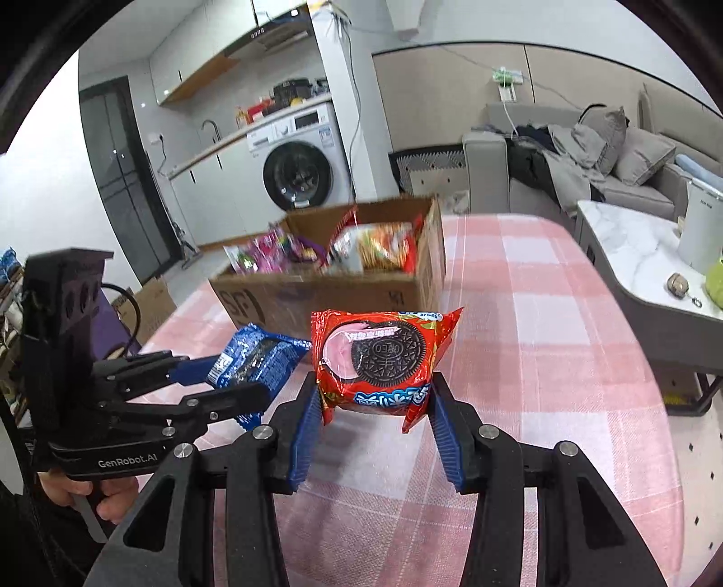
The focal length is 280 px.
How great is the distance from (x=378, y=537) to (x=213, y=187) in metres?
2.756

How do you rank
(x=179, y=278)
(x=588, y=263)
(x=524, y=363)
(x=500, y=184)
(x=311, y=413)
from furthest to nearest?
1. (x=179, y=278)
2. (x=500, y=184)
3. (x=588, y=263)
4. (x=524, y=363)
5. (x=311, y=413)

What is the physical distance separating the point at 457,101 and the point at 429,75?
29.6 centimetres

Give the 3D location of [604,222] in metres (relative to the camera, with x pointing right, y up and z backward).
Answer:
(0.743, 0.290, -0.635)

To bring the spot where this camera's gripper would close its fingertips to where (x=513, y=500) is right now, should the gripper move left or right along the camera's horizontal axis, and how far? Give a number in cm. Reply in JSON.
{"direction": "right", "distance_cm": 3.2}

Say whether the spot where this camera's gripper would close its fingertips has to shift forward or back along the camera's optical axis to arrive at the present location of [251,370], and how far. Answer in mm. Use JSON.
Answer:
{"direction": "forward", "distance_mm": 37}

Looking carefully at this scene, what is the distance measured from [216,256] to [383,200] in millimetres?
2732

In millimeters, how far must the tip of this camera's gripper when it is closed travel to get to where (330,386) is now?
27

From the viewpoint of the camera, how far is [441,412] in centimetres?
9.3

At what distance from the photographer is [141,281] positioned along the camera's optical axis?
2.139 m

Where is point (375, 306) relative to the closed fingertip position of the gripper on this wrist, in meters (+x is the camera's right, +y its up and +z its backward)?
(0.000, 0.041, -0.076)

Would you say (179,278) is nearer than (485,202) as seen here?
No

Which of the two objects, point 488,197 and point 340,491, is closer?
point 340,491

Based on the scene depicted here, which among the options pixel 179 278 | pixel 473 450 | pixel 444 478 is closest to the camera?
pixel 473 450

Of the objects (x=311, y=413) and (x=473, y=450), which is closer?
(x=473, y=450)

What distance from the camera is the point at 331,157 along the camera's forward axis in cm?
159.1

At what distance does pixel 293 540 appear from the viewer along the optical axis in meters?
0.152

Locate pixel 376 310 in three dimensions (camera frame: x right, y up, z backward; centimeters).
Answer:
(0.1, 0.1, -20.8)

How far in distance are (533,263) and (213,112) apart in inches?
128.95

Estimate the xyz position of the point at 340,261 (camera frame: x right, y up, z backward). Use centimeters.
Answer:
(-2.8, 4.2, -22.5)

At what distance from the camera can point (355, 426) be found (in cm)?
23.3

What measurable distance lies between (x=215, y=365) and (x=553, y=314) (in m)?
0.334

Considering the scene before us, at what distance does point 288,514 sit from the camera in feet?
0.567

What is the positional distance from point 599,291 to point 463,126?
196.0cm

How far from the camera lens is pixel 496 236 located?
44.1 cm

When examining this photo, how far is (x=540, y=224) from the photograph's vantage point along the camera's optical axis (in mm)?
454

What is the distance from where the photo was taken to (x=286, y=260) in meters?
0.290
